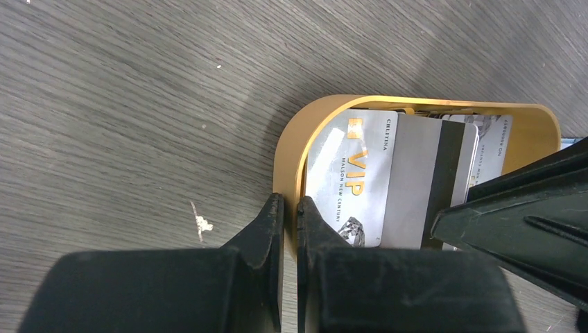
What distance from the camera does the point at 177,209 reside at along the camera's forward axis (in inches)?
6.09

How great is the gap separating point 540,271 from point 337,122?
11.0cm

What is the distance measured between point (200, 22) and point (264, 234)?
105mm

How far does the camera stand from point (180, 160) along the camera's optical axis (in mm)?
150

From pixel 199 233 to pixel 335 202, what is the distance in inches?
3.03

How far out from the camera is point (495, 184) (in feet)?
0.461

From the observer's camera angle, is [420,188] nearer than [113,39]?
No

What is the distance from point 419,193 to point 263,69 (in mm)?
106

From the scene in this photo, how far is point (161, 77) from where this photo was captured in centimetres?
13.8

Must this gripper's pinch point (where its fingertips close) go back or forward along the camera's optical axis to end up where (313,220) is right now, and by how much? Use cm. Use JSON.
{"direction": "back", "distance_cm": 4.2}

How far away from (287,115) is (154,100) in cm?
6.7

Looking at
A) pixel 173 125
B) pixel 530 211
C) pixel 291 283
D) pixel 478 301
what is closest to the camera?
pixel 478 301

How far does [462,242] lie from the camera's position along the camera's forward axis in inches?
5.26

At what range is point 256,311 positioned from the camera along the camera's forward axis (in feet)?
0.177

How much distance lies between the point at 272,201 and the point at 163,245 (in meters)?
0.068

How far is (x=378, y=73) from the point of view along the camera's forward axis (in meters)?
0.181

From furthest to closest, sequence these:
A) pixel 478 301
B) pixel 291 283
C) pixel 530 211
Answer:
pixel 291 283 → pixel 530 211 → pixel 478 301

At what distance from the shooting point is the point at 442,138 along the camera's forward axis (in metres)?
0.150

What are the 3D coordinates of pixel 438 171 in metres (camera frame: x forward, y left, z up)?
(0.151, -0.073, -0.001)

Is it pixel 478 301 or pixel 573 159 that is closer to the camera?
pixel 478 301

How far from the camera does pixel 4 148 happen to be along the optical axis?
12.3cm

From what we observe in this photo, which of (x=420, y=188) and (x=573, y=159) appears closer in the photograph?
(x=573, y=159)

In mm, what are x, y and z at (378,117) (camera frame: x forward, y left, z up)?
(165, -47, 28)

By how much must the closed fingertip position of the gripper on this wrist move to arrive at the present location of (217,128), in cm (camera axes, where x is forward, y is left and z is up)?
(0.3, 3.7, 3.8)

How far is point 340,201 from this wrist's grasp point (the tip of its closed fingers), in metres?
0.037

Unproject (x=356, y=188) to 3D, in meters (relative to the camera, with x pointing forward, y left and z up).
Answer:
(0.173, -0.036, -0.011)

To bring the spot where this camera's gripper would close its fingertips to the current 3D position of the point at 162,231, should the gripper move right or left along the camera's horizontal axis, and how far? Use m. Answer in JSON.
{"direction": "left", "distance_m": 0.066}
